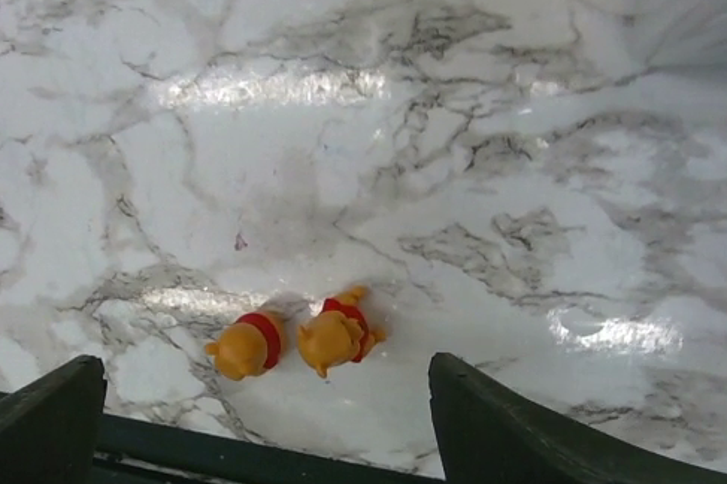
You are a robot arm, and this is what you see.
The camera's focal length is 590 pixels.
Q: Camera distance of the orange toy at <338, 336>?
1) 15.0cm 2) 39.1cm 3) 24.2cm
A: 3)
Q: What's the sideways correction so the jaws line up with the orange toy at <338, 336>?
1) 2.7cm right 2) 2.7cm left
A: 1)
